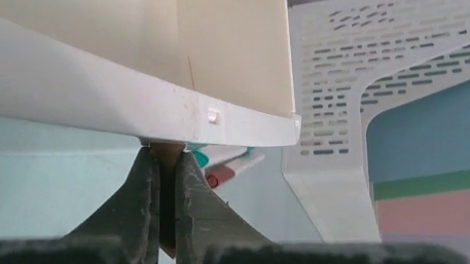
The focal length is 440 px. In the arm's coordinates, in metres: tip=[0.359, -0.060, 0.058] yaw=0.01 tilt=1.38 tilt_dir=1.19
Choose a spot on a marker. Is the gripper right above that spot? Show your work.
Marker: pixel (233, 167)
Going straight down, the gripper lands at: (49, 169)
Gap right in the image ≈ 0.198 m
Gap up in the image ≈ 0.022 m
Image right, in the arm's axes = (cos(yaw), sin(yaw)) = (cos(0.01), sin(0.01)) = (1.000, 0.010)
Image up, in the arm's axes = (-sin(yaw), cos(yaw)) = (-0.010, 1.000)
Move = gap right × image right + gap up × image up = 0.198 × (1.000, 0.010) + 0.022 × (-0.010, 1.000) = (0.198, 0.024) m
Goal = tip + move = (0.359, -0.060) + (0.198, 0.024) = (0.557, -0.036) m
Length of the move = √(0.198² + 0.024²) = 0.199 m
Lined up (within 0.02 m)? 0.199 ≥ 0.02, so no
